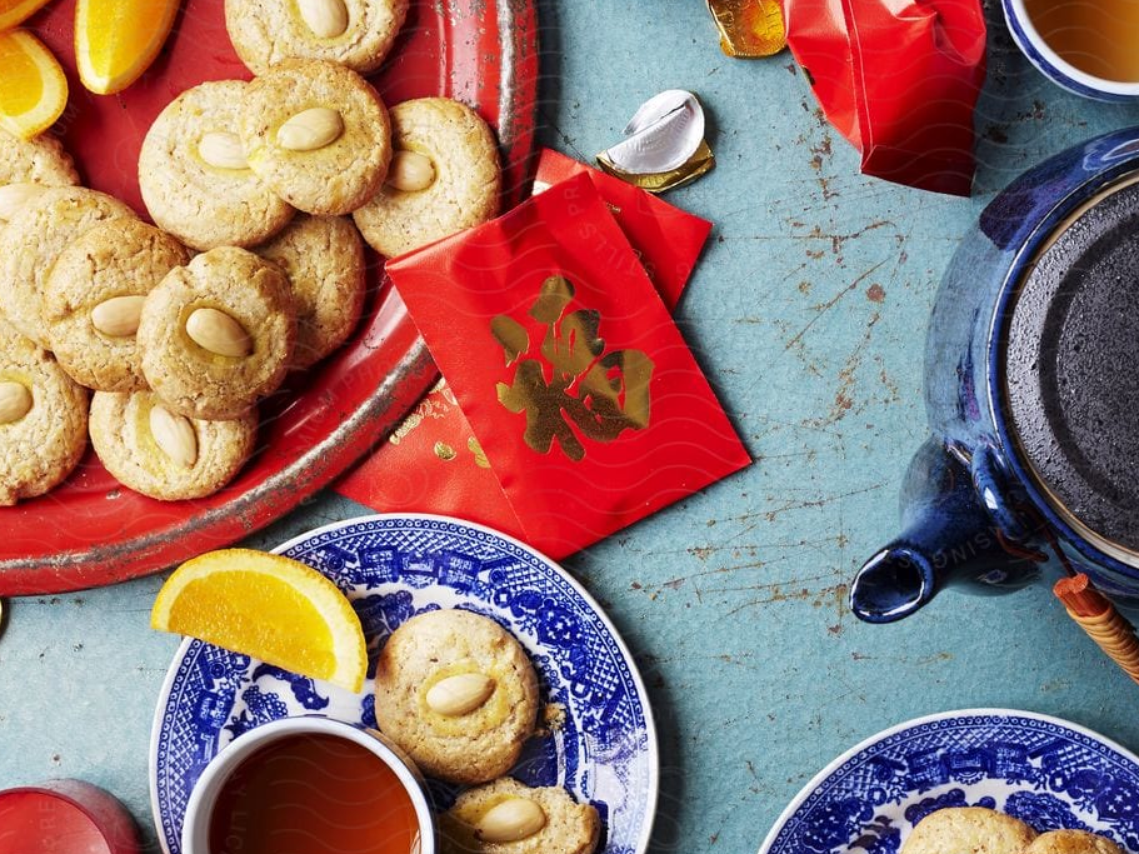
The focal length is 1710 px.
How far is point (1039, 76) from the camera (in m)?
0.56
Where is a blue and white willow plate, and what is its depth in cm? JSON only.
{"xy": [568, 757], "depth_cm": 54.8}
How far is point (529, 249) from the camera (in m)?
0.55
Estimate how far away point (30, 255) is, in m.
0.53
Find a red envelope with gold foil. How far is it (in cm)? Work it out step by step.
Pixel: (565, 368)
Opposite edges: (485, 224), (655, 508)
Apparent size = √((655 - 485)² + (508 - 224)²) = 331 px
Real size ≈ 10.6 cm
Distance from the camera = focal length × real size / apparent size = 1710 × 10.6 / 331 = 54.8 cm
